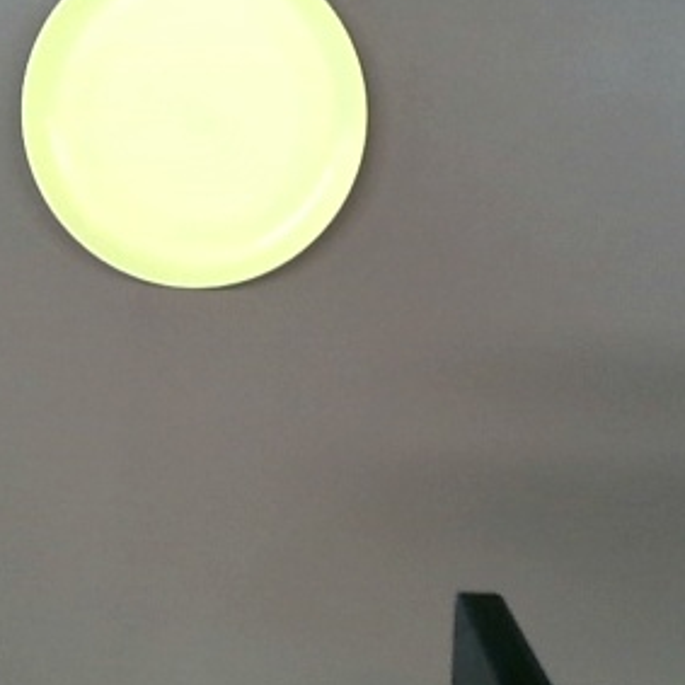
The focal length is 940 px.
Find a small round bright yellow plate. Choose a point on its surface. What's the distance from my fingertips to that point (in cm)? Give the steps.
Where the fingertips would meet: pixel (188, 615), depth ≈ 16.4 cm
Small round bright yellow plate: pixel (192, 78), depth ≈ 51.1 cm
Ahead = object depth - fingertip depth = 51.1 - 16.4 = 34.7 cm
Right of the fingertips ≈ -2.1 cm
Down from the fingertips ≈ -16.7 cm
Total distance = √(ahead² + right² + down²) = √(34.7² + (-2.1)² + (-16.7)²) = 38.6 cm
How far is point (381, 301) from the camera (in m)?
0.534
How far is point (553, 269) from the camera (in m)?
0.528
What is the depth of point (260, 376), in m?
0.544
